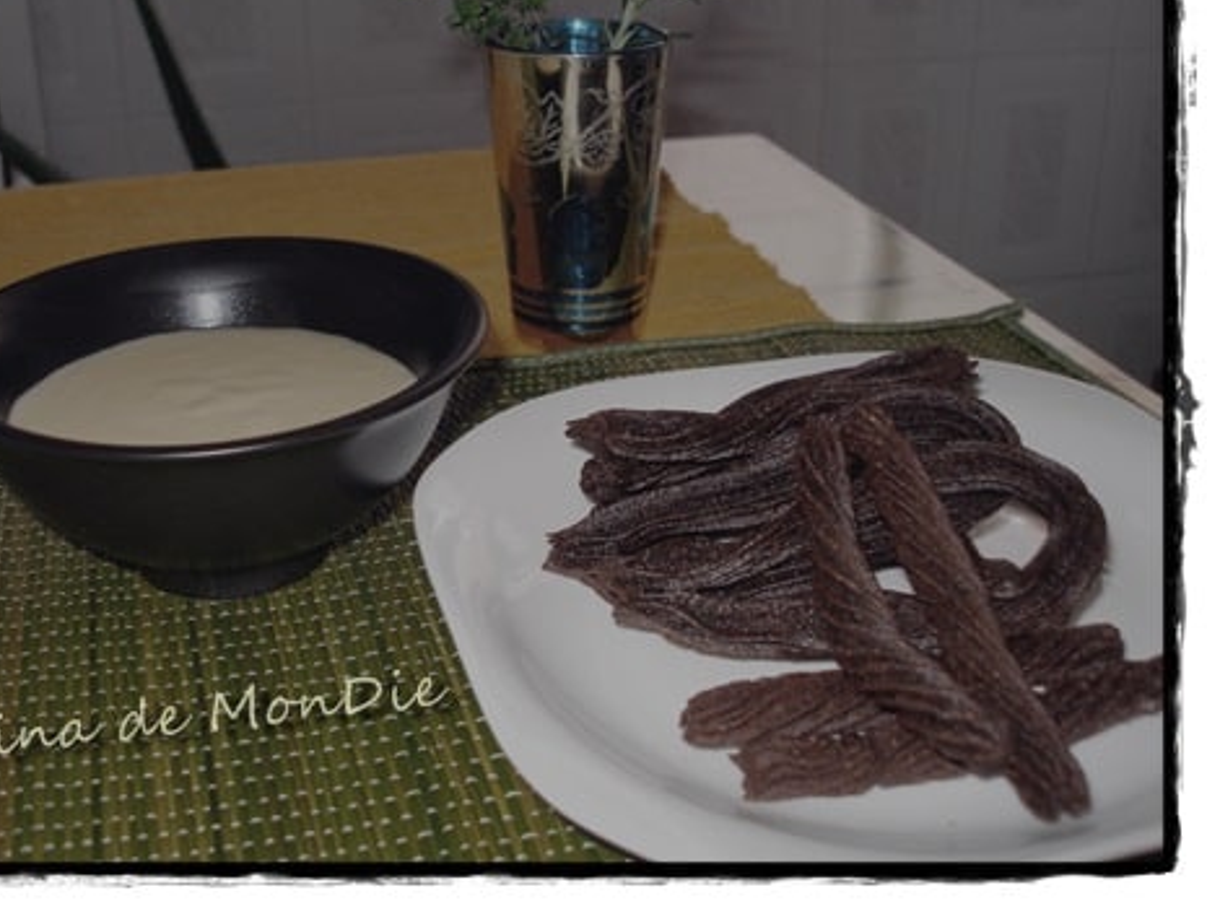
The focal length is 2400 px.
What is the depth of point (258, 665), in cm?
72.4
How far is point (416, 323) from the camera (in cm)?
77.1
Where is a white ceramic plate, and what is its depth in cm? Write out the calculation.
Location: (645, 684)
Edge pixels: (447, 616), (1158, 720)
Span in pixels = sqrt((1158 - 447)^2 + (720 - 616)^2) = 719 px
Real span: about 21.0 cm
Depth = focal length * real span / span in pixels = 2400 * 21.0 / 719 = 70.1 cm
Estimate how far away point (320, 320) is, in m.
0.80
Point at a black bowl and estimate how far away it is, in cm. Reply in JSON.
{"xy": [208, 481], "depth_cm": 68.5}
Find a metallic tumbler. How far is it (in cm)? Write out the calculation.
Location: (577, 172)
Edge pixels: (577, 336), (580, 19)
Span in pixels = sqrt((580 - 577)^2 + (336 - 19)^2) = 317 px
Real span: about 12.2 cm
Depth = focal length * real span / span in pixels = 2400 * 12.2 / 317 = 92.4 cm
